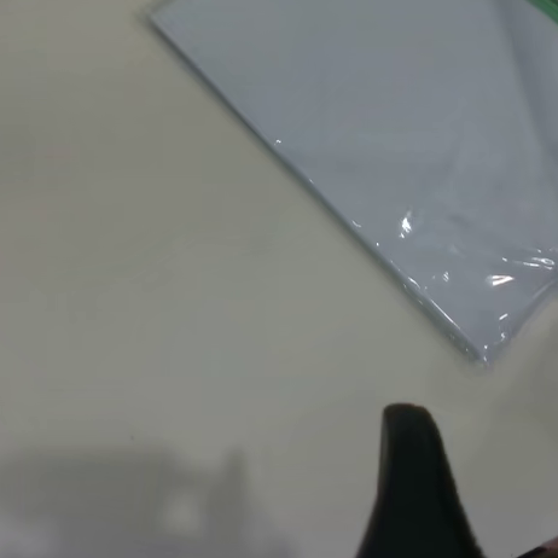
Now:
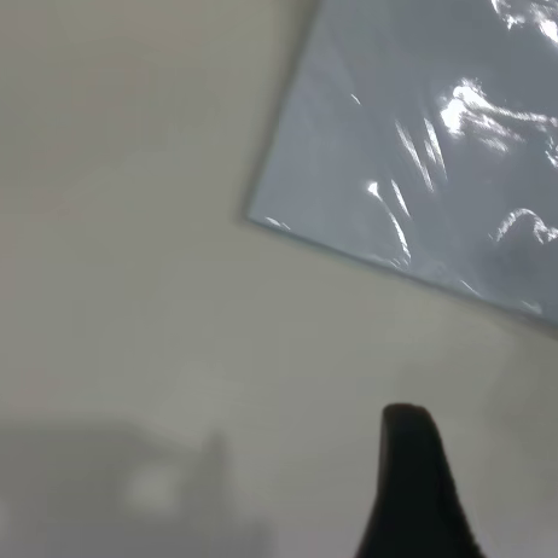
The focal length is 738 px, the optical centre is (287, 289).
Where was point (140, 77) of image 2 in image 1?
[136, 75]
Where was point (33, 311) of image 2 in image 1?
[45, 294]
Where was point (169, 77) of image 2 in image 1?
[163, 74]
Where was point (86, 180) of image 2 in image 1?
[89, 172]
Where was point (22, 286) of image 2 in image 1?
[34, 273]
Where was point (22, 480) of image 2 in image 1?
[41, 450]
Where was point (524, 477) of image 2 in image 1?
[516, 435]
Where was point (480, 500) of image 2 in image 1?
[474, 458]
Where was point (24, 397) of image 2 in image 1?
[40, 374]
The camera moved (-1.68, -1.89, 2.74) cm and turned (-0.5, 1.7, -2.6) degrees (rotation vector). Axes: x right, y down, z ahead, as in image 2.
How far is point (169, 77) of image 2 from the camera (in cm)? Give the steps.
Match in image 1: (163, 74)
Lens distortion: small
Without the rotation = (163, 74) rotated by (0.5, -1.7, 2.6) degrees = (150, 60)
Parallax in x = 150 − 169 = -19 px
Pixels from centre = 150 − 287 = -137 px
Depth = (focal length × move right − pixels from centre × move ahead) / parallax = (738 × (-1.68) − (-137) × 2.74) / (-19) = (-1239.84 − (-375.38)) / (-19) = -864.46 / (-19) = 45.5 cm
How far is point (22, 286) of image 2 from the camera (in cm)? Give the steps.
Match in image 1: (34, 273)
Lens distortion: small
Without the rotation = (34, 273) rotated by (0.5, -1.7, 2.6) degrees = (10, 254)
Parallax in y = 254 − 286 = -32 px
Pixels from centre = 254 − 289 = -35 px
Depth = (focal length × move down − pixels from centre × move ahead) / parallax = (738 × (-1.89) − (-35) × 2.74) / (-32) = (-1394.82 − (-95.9)) / (-32) = -1298.92 / (-32) = 40.6 cm
